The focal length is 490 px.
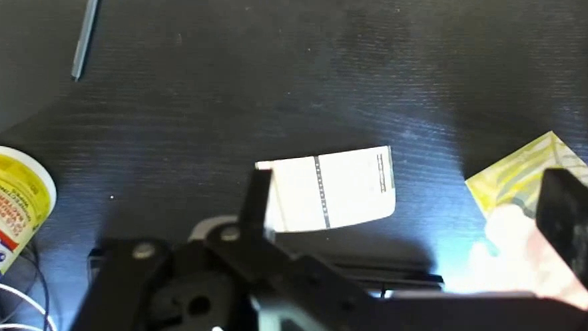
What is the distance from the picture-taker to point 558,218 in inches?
5.75

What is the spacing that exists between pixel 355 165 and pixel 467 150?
12.7 centimetres

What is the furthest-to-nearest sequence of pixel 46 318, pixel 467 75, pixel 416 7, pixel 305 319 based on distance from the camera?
pixel 46 318 > pixel 467 75 > pixel 416 7 > pixel 305 319

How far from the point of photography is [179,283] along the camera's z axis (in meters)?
0.113

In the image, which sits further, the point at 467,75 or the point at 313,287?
the point at 467,75

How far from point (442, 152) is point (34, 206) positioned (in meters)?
0.444

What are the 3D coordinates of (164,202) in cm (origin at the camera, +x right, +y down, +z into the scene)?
(-15.2, 4.3, 58.6)

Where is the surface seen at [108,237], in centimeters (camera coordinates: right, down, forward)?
(-22.5, 8.7, 61.3)

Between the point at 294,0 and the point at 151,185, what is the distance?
0.269 m

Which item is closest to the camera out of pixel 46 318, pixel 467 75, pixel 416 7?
pixel 416 7

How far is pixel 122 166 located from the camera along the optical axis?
56.2 centimetres

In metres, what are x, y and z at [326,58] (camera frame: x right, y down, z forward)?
(0.033, -0.109, 0.492)

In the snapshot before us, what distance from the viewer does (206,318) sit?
0.388 feet

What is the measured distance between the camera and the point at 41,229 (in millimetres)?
606

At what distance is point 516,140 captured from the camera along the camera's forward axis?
53.7cm

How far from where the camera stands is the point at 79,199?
584 mm

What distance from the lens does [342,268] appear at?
0.637 meters

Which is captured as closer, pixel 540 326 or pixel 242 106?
pixel 540 326

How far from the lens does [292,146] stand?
21.49 inches

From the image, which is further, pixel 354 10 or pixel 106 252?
pixel 106 252

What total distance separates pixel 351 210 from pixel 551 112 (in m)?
0.248

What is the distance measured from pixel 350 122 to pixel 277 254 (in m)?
0.432

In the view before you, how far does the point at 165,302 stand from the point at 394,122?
445mm
